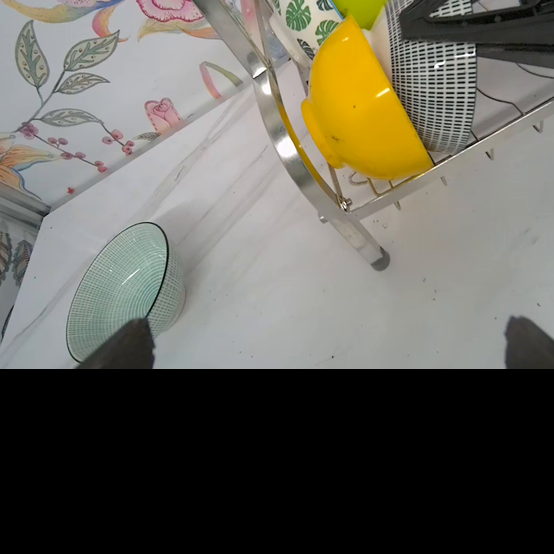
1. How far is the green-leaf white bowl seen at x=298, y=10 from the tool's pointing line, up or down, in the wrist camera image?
It's 38 millimeters up.
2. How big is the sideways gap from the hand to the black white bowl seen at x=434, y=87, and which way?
From here, 58 millimeters right.
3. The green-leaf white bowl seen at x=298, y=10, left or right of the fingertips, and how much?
It's 21 millimeters left.
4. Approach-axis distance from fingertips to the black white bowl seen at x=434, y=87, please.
The black white bowl seen at x=434, y=87: 123 millimeters.
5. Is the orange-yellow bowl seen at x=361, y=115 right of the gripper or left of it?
right
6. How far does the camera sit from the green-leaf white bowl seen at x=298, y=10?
Its depth is about 293 millimeters.
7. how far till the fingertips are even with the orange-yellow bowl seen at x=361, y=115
128 millimeters from the fingertips.
